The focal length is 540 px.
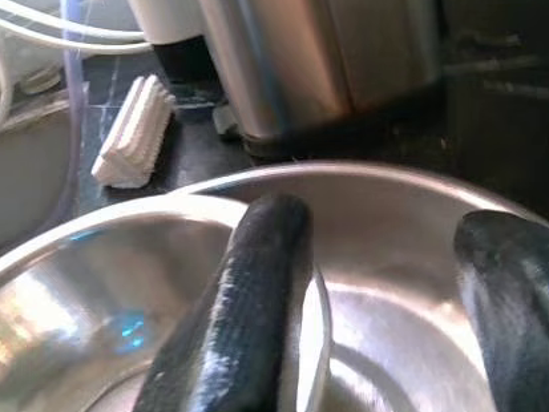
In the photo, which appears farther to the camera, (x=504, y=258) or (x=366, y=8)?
(x=366, y=8)

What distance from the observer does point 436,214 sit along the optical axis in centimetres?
16.4

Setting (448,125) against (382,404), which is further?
(448,125)

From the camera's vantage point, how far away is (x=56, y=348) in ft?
0.568

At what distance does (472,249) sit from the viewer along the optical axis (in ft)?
0.277

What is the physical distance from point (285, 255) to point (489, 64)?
9.61 inches

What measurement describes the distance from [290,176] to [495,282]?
11.4cm

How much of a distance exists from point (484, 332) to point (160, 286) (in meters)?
0.117

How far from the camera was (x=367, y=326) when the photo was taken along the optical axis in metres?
0.166

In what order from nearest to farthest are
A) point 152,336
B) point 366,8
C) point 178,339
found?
point 178,339 < point 152,336 < point 366,8

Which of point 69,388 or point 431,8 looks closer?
point 69,388

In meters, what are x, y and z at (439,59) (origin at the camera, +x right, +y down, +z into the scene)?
(0.082, -0.073, 0.255)

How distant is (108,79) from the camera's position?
0.407 meters

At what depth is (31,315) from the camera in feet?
0.564

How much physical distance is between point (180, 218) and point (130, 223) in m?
0.016

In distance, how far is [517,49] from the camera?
0.279 m

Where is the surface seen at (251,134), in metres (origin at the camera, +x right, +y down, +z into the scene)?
(-0.011, -0.035, 0.264)

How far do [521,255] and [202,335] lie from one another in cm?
4.4

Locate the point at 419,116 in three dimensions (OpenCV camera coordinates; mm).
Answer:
(72, -44, 255)

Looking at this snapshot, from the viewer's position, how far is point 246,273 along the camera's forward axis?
70mm

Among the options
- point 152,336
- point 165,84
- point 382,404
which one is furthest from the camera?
point 165,84

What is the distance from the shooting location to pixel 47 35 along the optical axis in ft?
1.251

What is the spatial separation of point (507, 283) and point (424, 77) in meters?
0.199
